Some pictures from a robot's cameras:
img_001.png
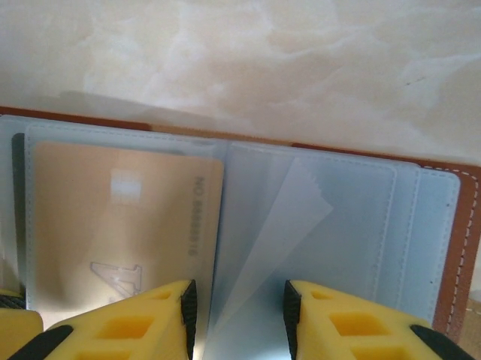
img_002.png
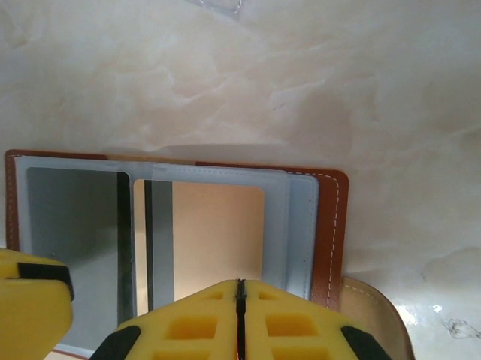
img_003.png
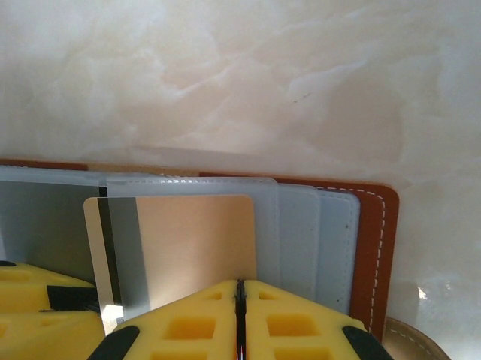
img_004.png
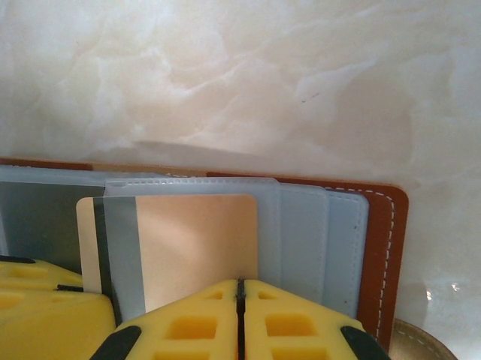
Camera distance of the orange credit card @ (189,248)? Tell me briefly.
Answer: Estimated at 0.090 m.
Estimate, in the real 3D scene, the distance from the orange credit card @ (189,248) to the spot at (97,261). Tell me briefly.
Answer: roughly 0.031 m
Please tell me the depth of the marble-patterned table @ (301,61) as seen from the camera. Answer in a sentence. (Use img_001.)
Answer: I'd estimate 0.088 m.
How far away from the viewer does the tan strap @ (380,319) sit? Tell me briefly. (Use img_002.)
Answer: Around 0.106 m.
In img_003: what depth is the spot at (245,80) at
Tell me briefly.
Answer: Looks like 0.087 m.
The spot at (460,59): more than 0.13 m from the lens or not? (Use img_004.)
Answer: Nope
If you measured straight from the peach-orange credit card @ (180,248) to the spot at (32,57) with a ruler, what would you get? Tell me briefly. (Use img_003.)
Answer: ~0.089 m
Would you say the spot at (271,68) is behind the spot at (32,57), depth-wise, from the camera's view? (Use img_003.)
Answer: Nope
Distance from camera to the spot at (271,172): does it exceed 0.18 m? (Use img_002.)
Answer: Nope
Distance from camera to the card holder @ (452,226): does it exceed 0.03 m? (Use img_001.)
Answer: Yep
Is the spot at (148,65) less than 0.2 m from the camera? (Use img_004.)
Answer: Yep
